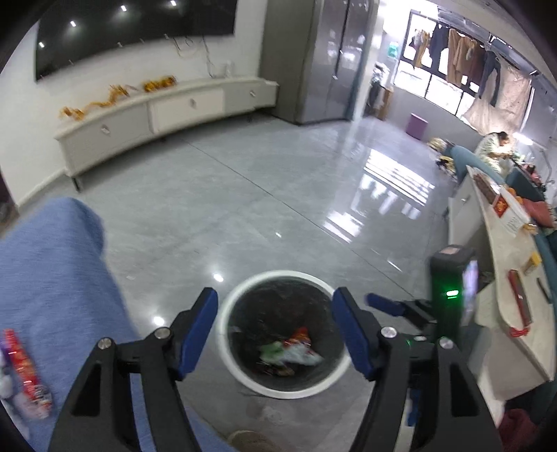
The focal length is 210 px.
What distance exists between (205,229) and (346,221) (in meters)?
0.627

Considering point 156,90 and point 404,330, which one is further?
point 156,90

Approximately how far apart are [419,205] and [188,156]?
1.541 m

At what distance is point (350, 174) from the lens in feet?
4.213

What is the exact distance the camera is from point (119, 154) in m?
1.167

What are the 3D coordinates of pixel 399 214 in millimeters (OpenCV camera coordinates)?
(708, -115, 1074)

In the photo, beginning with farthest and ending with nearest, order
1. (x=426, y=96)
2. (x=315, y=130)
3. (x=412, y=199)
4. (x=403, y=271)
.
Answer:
(x=426, y=96)
(x=315, y=130)
(x=412, y=199)
(x=403, y=271)

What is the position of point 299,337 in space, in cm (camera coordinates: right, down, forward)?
(5.7, 24.8, 46.7)

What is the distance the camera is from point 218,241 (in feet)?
2.581

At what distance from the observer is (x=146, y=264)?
0.672 m

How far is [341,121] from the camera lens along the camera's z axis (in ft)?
7.201

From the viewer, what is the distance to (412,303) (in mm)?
208

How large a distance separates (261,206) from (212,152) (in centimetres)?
60.3

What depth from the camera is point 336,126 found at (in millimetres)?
1989

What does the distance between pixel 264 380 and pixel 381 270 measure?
0.654m

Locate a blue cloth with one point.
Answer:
(52, 278)

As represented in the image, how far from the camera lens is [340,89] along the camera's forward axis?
1.810 metres

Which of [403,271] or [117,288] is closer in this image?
[117,288]
